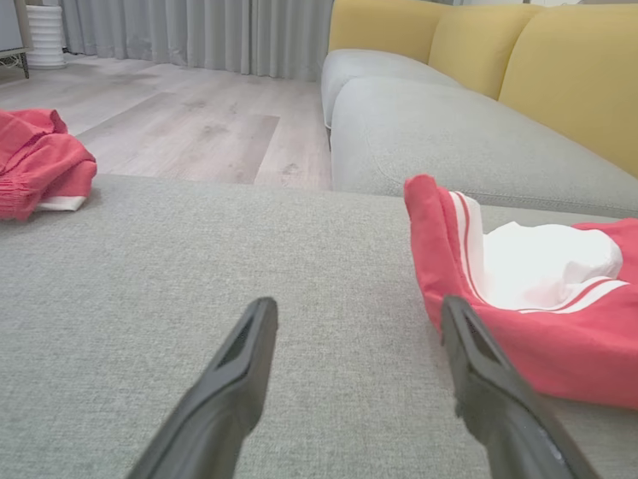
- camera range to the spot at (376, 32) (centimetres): 263.0
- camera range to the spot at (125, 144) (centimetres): 170.0
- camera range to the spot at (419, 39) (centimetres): 261.4
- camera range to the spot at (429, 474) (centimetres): 16.8
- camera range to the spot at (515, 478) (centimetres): 6.0
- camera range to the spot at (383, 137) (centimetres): 80.9
